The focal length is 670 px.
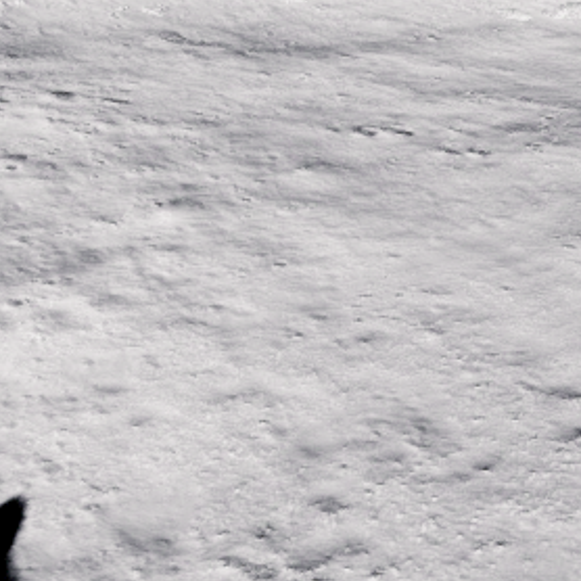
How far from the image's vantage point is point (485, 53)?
105 ft

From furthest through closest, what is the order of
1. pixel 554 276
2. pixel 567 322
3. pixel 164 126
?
pixel 164 126 > pixel 554 276 > pixel 567 322

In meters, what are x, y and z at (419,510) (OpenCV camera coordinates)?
(1.73, 2.98, 8.55)

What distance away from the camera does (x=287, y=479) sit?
31.9 feet

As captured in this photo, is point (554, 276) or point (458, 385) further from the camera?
point (554, 276)

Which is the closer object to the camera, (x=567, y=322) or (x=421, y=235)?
(x=567, y=322)

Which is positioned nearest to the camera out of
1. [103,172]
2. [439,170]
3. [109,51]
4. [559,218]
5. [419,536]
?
[419,536]

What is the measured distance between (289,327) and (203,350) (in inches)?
65.5

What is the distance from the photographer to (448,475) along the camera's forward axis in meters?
9.03

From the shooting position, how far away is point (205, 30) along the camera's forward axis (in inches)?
1429

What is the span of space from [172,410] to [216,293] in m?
3.64

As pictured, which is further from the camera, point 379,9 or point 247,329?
point 379,9

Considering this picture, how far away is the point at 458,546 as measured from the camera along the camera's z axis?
7.85m

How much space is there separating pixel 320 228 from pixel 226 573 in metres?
9.84

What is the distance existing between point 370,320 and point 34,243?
8.72 m

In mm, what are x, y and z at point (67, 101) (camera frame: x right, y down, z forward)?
(-7082, -5992, 25828)

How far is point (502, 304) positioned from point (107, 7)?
106 ft

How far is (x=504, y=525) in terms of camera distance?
314 inches

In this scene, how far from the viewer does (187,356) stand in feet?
42.9

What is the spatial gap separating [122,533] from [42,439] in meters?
2.88

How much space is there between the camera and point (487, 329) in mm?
12090

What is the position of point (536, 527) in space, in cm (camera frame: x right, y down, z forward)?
(313, 302, 781)

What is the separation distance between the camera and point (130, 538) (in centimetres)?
939
